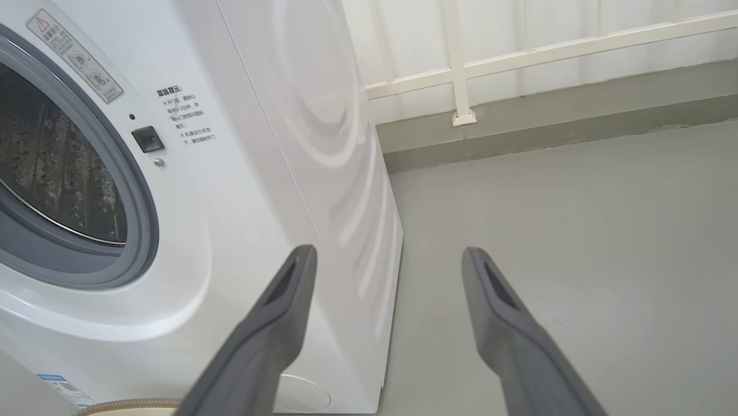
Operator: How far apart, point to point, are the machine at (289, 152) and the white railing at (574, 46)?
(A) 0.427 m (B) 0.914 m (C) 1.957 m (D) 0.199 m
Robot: B
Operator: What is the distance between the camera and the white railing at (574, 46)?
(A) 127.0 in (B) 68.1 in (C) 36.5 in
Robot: C
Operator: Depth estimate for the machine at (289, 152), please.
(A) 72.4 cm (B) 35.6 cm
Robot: B
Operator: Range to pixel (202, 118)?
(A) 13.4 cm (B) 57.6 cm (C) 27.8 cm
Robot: C
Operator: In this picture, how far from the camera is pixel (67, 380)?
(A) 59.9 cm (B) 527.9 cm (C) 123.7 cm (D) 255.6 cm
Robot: A
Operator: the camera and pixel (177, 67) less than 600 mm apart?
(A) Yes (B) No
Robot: A
